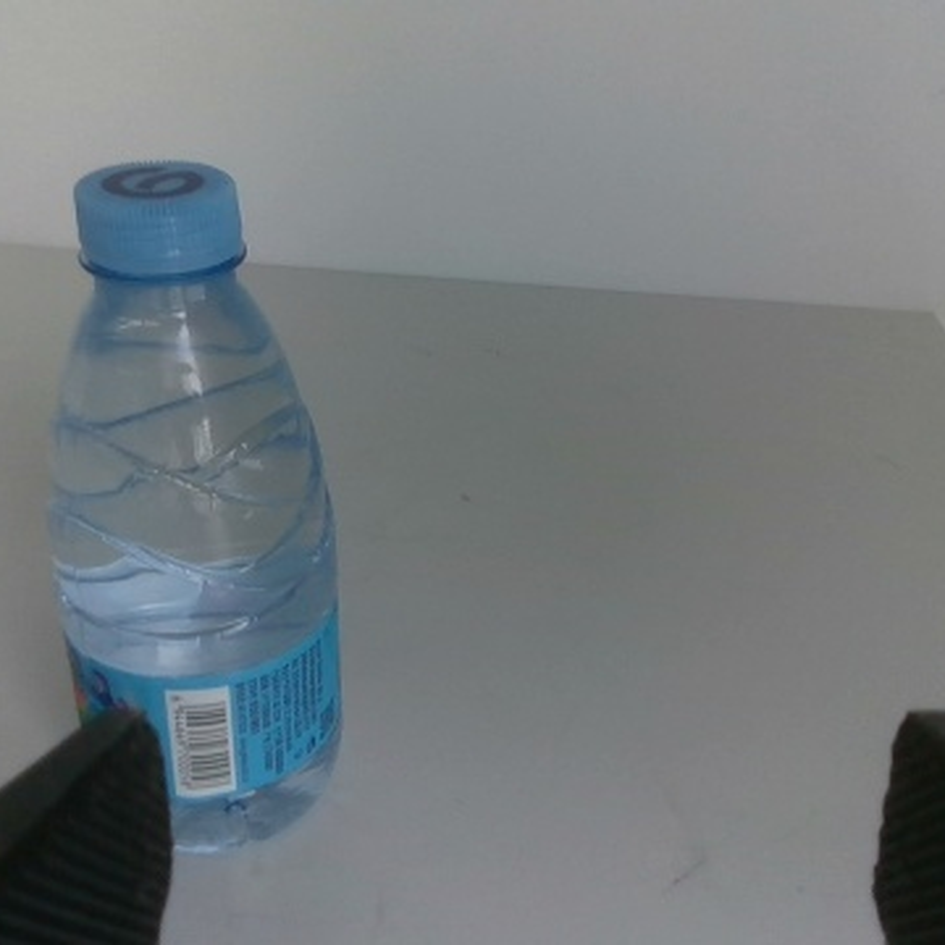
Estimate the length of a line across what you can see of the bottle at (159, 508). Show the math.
True span ≈ 5.9 cm
Endpoints: (52, 522), (325, 488)
Span in pixels = √((325 − 52)² + (522 − 488)²) = 275 px
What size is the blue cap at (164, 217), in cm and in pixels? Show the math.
True span ≈ 2.9 cm
Endpoints: (79, 226), (236, 211)
Span in pixels = √((236 − 79)² + (226 − 211)²) = 158 px
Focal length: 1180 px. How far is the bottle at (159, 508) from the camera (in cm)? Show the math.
Depth = focal length × true span ÷ span in pixels = 1180 × 5.9 ÷ 275 = 25.3 cm
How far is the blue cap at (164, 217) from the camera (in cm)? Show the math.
Depth = focal length × true span ÷ span in pixels = 1180 × 2.9 ÷ 158 = 21.7 cm
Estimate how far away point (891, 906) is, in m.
0.12
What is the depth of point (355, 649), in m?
0.37
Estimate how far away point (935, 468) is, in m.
0.50
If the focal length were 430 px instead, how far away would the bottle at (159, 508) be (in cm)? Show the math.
Depth = focal length × true span ÷ span in pixels = 430 × 5.9 ÷ 275 = 9.2 cm
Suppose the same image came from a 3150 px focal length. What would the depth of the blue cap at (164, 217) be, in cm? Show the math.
Depth = focal length × true span ÷ span in pixels = 3150 × 2.9 ÷ 158 = 57.8 cm
